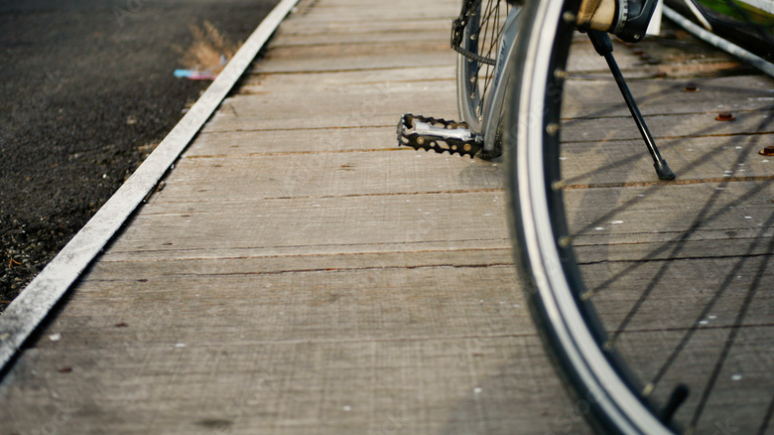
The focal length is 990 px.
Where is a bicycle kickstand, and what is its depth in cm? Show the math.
Pixel: (630, 101)
Opposite edges: (594, 30), (668, 181)
Size in pixels = sqrt((668 - 594)**2 + (181 - 30)**2) = 168 px
True size ~ 17.3 cm
Depth = focal length * true size / size in pixels = 990 * 17.3 / 168 = 101.9 cm
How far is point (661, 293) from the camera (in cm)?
85.9
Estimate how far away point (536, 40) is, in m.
0.696
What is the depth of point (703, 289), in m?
0.862
